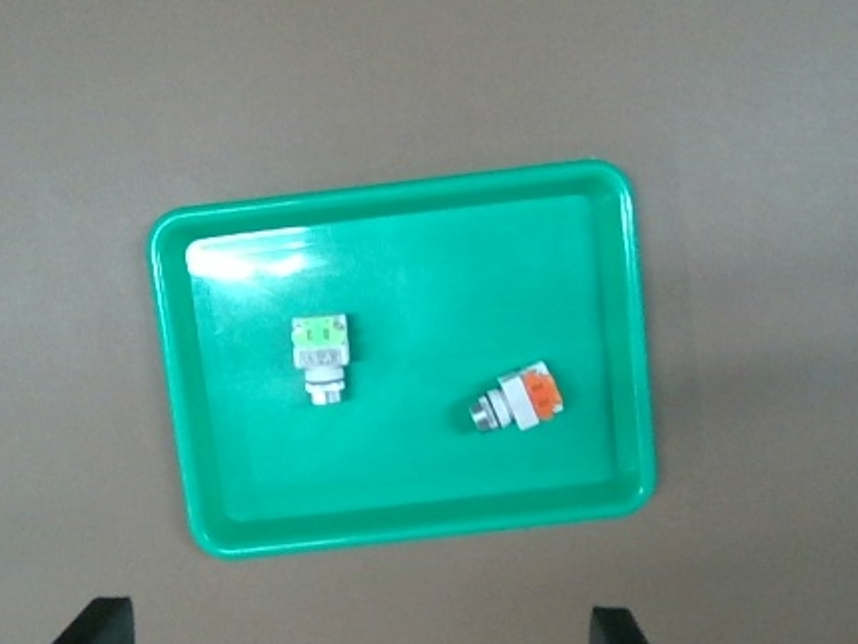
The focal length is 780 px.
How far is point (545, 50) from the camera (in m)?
0.542
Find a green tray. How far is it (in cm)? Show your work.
Location: (465, 280)
Edges: (168, 390), (643, 333)
Apparent size = sqrt((643 - 168)^2 + (390 - 333)^2) = 478 px
True size ≈ 33.8 cm
Depth = focal length * true size / apparent size = 780 * 33.8 / 478 = 55.2 cm
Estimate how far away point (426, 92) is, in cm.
54.5
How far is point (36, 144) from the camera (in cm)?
54.7
